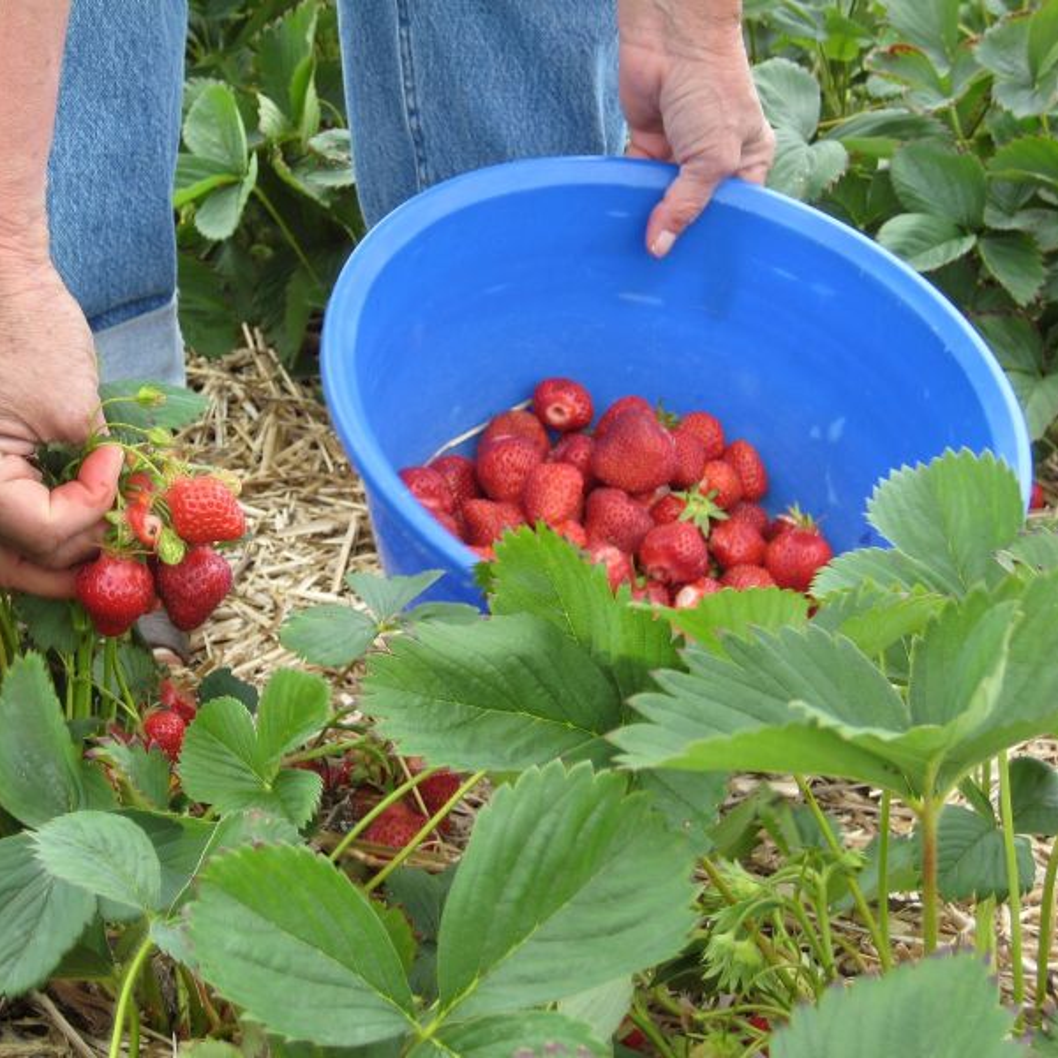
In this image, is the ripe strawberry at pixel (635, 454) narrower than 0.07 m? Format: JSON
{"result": true}
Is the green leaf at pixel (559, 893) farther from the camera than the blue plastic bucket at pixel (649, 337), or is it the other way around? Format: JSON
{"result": "blue plastic bucket"}
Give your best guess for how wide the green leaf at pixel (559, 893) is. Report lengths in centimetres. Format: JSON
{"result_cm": 7.3}
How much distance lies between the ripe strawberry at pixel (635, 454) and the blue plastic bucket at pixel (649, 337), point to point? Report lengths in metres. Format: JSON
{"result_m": 0.088}
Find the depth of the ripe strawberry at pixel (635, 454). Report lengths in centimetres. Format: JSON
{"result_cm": 107.4}
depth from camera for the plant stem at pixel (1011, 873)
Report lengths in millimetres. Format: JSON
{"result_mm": 630}
